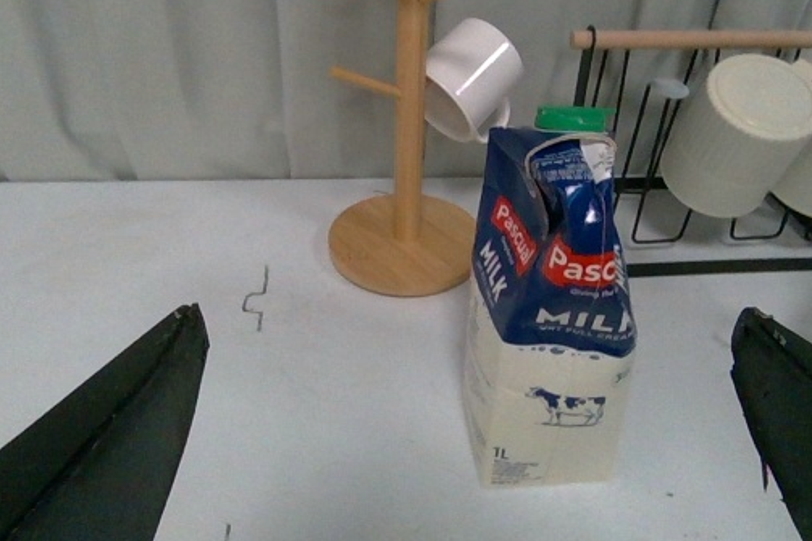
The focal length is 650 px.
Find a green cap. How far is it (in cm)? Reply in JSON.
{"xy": [554, 118], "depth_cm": 28.5}
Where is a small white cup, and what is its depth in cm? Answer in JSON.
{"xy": [475, 68], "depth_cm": 45.6}
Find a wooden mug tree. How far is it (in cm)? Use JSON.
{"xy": [404, 243], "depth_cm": 50.9}
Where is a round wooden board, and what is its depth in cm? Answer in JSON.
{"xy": [428, 264], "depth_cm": 48.8}
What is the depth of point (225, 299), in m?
0.47
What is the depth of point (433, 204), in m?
0.55
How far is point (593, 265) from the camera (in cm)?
25.0
